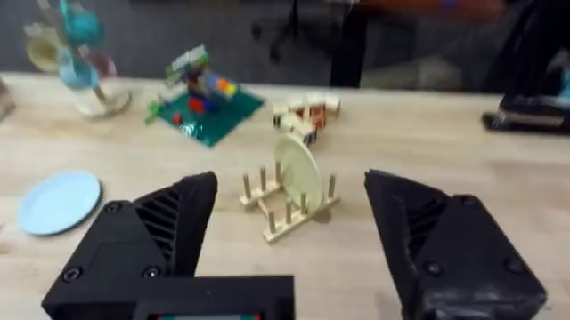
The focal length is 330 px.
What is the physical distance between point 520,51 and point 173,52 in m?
2.367

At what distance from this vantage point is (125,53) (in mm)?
2417

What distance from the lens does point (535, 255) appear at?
436 millimetres

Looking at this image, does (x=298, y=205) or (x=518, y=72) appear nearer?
(x=298, y=205)

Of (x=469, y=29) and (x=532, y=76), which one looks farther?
(x=469, y=29)

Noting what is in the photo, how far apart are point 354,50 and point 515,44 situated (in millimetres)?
1475

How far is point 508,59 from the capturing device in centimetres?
220.2

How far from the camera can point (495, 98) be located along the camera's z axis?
0.660m

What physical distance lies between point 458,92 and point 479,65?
389mm

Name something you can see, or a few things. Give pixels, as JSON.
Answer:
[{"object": "rack", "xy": [283, 212]}]

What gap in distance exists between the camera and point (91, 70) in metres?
0.579

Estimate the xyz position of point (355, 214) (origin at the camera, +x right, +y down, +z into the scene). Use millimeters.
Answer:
(98, 88, 481)

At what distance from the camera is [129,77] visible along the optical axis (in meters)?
2.224

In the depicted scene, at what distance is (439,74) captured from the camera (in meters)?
2.003

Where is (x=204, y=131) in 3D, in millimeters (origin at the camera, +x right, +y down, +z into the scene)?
(-155, -44, 599)

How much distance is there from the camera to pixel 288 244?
44.9cm

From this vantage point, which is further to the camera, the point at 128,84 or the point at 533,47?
the point at 533,47

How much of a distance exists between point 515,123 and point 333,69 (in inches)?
42.55
